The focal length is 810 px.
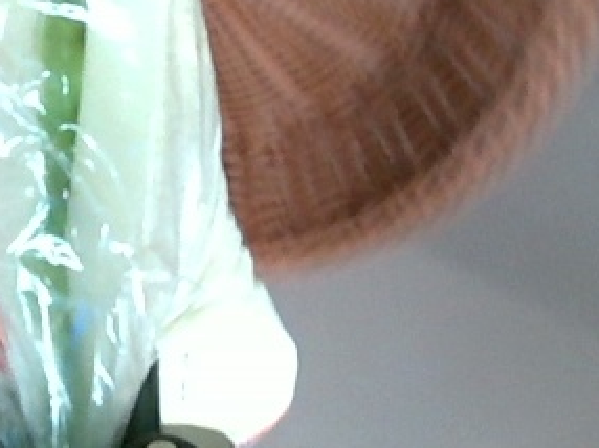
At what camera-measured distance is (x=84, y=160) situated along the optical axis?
0.117 meters

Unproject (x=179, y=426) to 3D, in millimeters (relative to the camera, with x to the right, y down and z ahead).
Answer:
(-19, 31, 127)

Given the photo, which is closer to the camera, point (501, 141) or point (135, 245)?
point (135, 245)

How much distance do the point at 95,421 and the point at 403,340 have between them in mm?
317

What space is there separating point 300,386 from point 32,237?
360mm

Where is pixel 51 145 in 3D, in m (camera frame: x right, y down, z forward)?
(-0.037, -0.011, 0.116)

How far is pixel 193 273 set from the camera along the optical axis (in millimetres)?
144

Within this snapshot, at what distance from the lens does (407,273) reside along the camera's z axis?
39.8cm

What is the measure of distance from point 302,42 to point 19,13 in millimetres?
207

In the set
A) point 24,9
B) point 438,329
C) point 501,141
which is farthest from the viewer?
point 438,329

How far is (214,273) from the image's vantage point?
0.151 meters

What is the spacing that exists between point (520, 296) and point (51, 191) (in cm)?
31.6

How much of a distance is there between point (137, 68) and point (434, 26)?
0.196 metres

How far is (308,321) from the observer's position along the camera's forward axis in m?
0.428

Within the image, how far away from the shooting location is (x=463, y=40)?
0.932ft

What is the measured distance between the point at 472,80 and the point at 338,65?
5.5 centimetres

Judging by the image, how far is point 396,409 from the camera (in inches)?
18.41

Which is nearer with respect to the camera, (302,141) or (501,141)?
(501,141)

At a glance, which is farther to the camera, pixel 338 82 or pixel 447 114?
pixel 338 82

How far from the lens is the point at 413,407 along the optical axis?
464 mm

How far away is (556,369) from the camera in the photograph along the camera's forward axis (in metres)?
0.431

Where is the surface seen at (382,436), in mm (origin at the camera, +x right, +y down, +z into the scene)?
(44, 117, 485)

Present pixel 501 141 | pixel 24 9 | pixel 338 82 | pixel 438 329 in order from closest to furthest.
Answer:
pixel 24 9 → pixel 501 141 → pixel 338 82 → pixel 438 329
